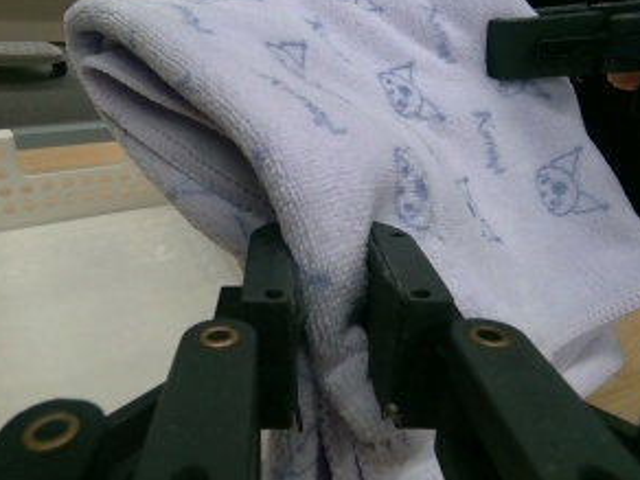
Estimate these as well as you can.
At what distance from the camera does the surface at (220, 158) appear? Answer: It's roughly 123 millimetres from the lens.
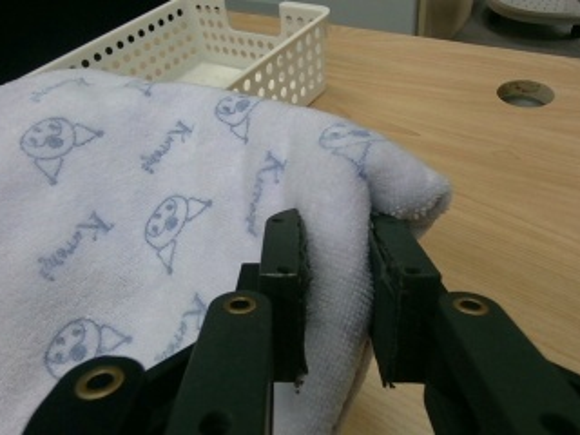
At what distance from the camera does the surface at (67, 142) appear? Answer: It's roughly 142 millimetres from the lens.
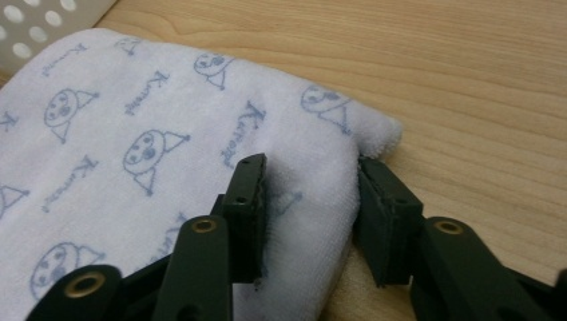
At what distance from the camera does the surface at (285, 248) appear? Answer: It's roughly 74 millimetres from the lens.
